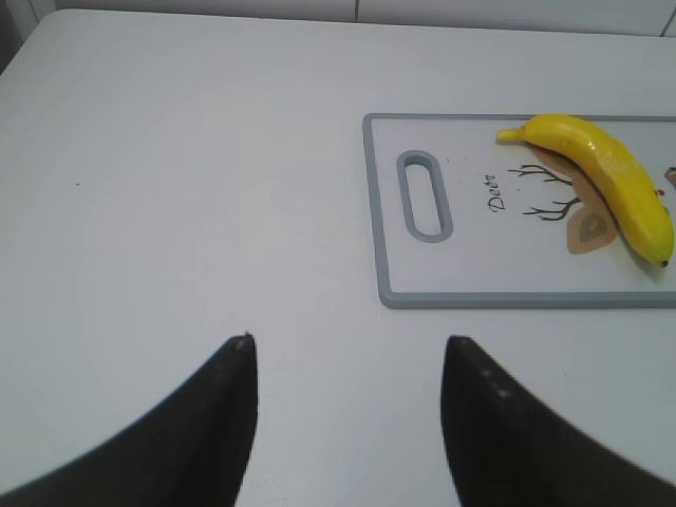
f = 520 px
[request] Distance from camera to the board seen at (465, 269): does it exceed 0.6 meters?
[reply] no
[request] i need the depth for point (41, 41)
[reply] 0.599 meters
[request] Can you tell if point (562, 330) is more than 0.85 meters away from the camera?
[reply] no
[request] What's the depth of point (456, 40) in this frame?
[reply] 0.637 meters
